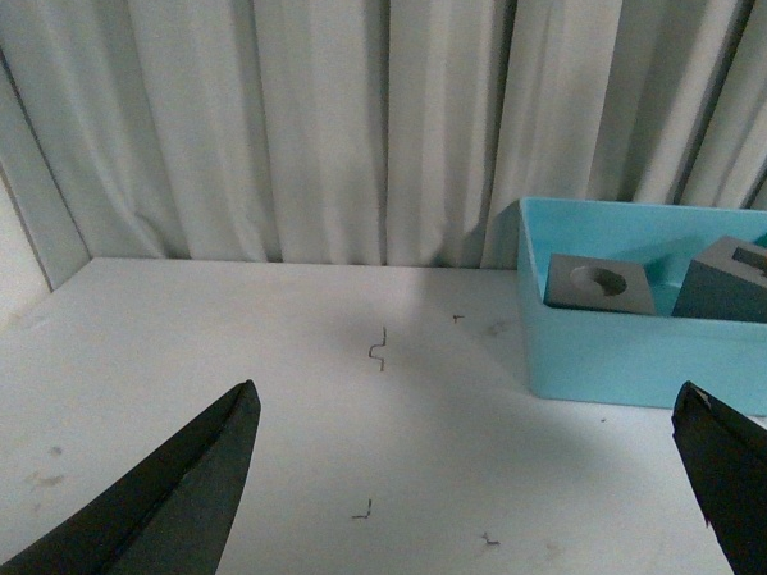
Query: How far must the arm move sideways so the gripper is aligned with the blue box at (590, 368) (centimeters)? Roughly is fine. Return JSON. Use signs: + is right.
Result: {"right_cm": 15}
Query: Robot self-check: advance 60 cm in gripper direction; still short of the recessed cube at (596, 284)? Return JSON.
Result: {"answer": false}
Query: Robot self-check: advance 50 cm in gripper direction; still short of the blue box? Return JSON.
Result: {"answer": false}
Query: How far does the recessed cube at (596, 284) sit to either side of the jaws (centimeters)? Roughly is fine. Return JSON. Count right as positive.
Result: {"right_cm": 17}
